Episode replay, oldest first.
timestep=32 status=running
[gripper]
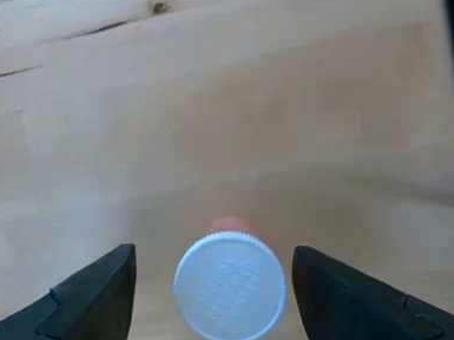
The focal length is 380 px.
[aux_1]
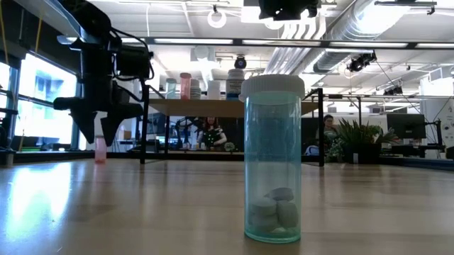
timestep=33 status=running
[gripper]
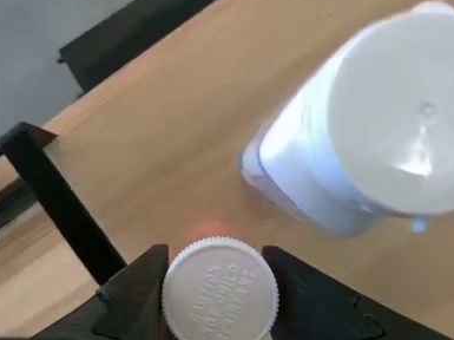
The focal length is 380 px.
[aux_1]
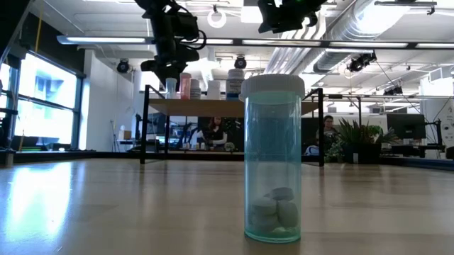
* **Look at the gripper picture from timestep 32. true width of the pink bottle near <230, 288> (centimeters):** 2.7
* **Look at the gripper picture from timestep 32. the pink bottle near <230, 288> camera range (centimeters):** 9.0
